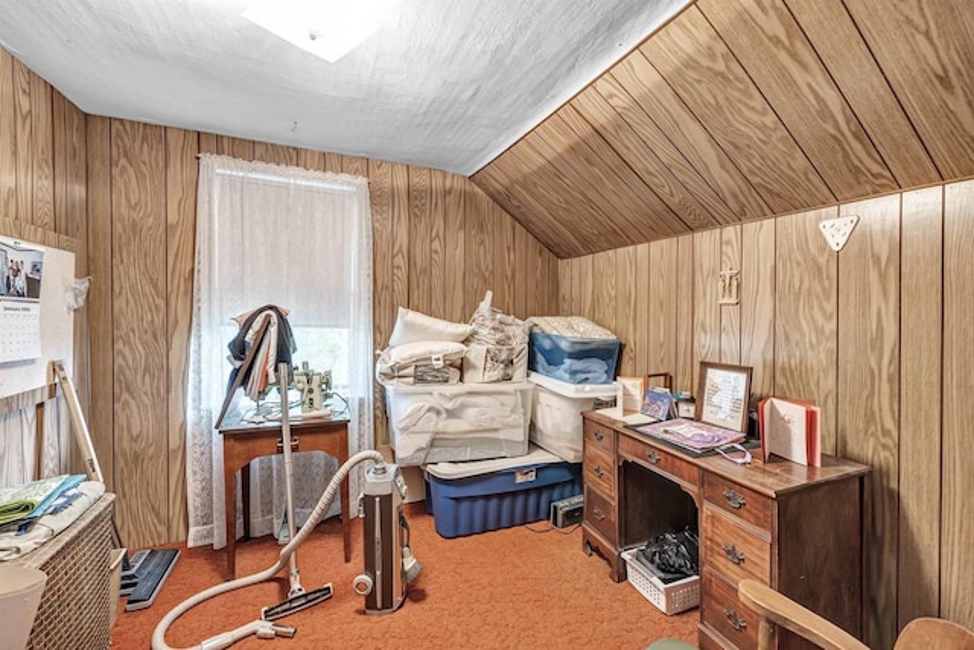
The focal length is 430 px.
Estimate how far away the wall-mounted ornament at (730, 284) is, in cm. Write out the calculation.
Endpoints: (729, 268), (728, 305)
Real size ≈ 17.9 cm
Size in the image = √((729 − 728)² + (305 − 268)²) = 37 px
Distance = focal length × real size ÷ size in the image = 430 × 17.9 ÷ 37 = 208.0 cm
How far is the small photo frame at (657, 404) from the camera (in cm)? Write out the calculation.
Endpoints: (641, 405), (674, 405)
Real size ≈ 17.0 cm
Size in the image = 674 − 641 = 33 px
Distance = focal length × real size ÷ size in the image = 430 × 17.0 ÷ 33 = 221.5 cm
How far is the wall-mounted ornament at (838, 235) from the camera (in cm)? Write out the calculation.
Endpoints: (818, 224), (857, 224)
Real size ≈ 15.0 cm
Size in the image = 857 − 818 = 39 px
Distance = focal length × real size ÷ size in the image = 430 × 15.0 ÷ 39 = 165.4 cm
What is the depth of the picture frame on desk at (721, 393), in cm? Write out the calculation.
Endpoints: (725, 363), (725, 428)
Real size ≈ 29.6 cm
Size in the image = 428 − 363 = 65 px
Distance = focal length × real size ÷ size in the image = 430 × 29.6 ÷ 65 = 195.8 cm
